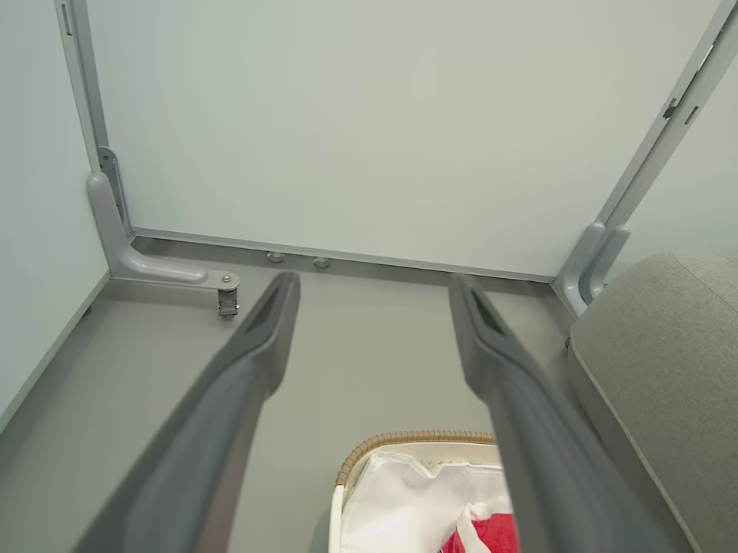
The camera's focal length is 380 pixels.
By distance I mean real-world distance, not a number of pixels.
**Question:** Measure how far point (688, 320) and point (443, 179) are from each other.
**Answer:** about 17.2 inches

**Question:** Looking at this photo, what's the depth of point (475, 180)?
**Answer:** about 28.7 inches

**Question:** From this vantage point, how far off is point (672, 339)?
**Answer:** about 19.3 inches

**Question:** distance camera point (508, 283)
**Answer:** about 38.4 inches

